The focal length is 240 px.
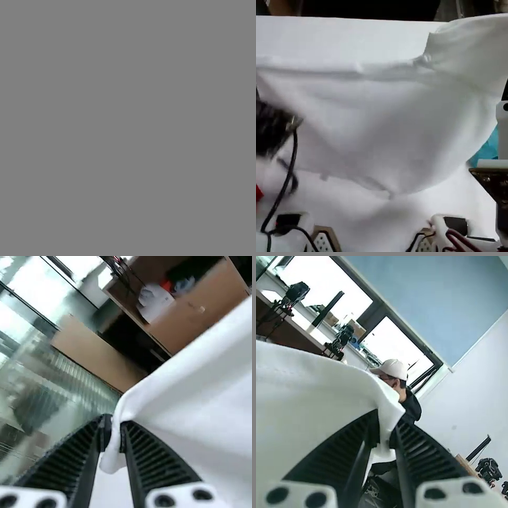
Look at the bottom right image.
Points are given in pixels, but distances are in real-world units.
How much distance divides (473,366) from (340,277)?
2125mm

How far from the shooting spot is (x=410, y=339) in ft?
10.704

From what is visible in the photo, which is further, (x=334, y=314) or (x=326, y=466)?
(x=334, y=314)

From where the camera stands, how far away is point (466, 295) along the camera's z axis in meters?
3.036

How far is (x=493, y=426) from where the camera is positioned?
3443 mm

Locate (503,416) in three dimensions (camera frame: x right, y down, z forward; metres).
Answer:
(1.803, 0.521, 3.427)

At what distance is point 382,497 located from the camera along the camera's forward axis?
2308 mm

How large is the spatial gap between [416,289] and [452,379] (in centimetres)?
132.0

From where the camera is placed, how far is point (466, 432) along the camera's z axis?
11.297 ft

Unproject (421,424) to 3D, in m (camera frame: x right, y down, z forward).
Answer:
(0.575, 0.615, 3.405)

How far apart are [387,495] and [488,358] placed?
225.9 cm

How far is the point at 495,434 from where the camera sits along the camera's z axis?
11.338ft

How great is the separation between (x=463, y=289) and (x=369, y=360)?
1561 mm

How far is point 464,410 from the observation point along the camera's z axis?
3.400 meters

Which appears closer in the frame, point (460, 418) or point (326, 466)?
point (326, 466)

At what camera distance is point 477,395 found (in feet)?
11.070

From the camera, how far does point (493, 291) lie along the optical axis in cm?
305.0

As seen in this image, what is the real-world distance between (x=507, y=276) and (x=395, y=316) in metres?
1.557

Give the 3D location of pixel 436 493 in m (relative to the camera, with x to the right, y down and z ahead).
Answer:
(0.017, 0.035, 0.073)

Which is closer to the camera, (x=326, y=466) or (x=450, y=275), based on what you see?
(x=326, y=466)

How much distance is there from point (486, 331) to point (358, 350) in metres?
1.766
